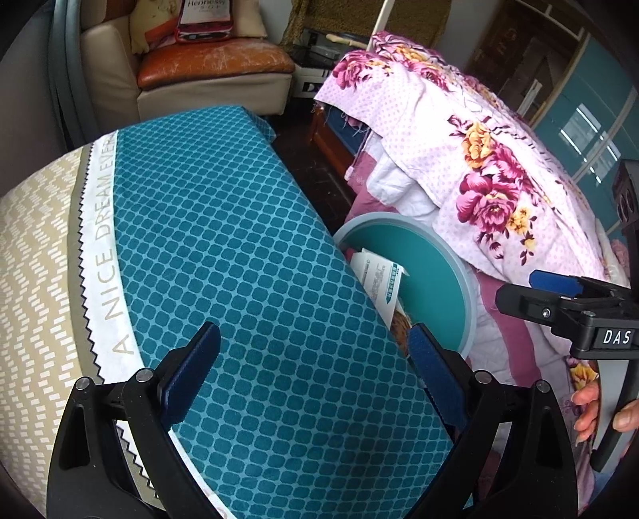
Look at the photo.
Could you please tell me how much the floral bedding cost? I'm sorry, but the price of the floral bedding can't be told from this photo.
Which one is farther, camera-wise: the teal tablecloth @ <248, 256> or the orange seat cushion @ <216, 64>? Return JSON. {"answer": "orange seat cushion"}
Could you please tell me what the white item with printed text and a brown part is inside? It is inside the round, open bucket-like container.
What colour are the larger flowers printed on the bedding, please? The larger flowers are deep pink.
Work out how far the surface at <331, 449> is from the camera's viewpoint. In m, please. No need to be exact. Return JSON. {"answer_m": 0.13}
What's the camera's distance to the pink flowered quilt @ <479, 168> (m)? No need to be exact. Return JSON. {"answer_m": 0.32}
